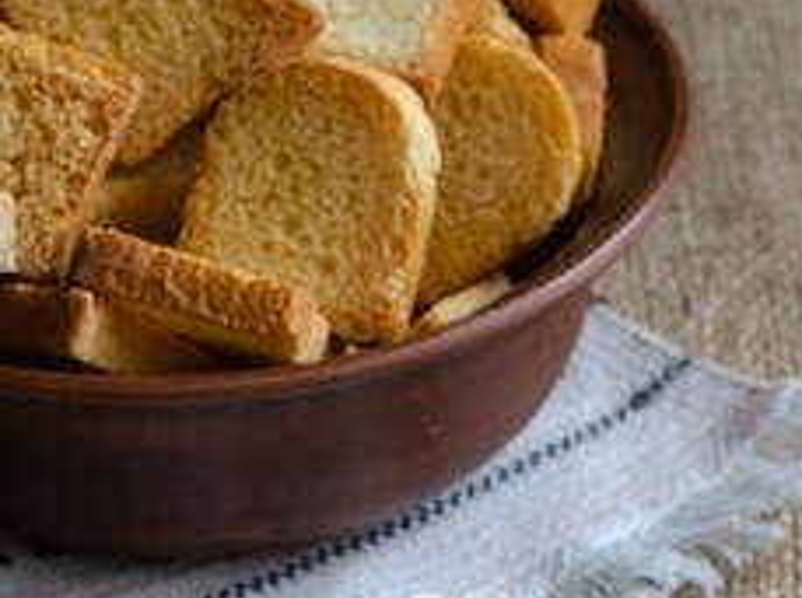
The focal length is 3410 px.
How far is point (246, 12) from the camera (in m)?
0.54
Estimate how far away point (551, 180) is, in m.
0.55
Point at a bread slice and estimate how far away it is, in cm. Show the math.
Position in the image: (323, 190)
Edges: (260, 82), (404, 333)
Apparent size = √((404 − 260)² + (333 − 82)²) = 289 px
Real size ≈ 4.6 cm
Depth = focal length × real size ÷ apparent size = 3410 × 4.6 ÷ 289 = 54.3 cm
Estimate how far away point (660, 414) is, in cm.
61.6
